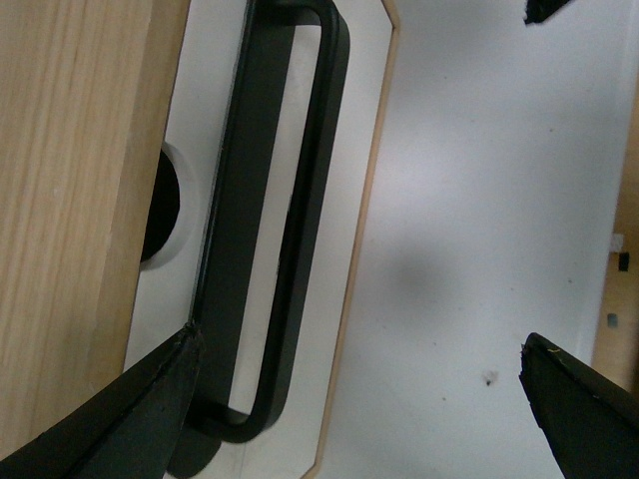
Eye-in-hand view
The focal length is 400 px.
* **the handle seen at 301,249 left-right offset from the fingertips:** left by 1.6 centimeters
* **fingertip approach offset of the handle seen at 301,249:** 4.9 centimeters
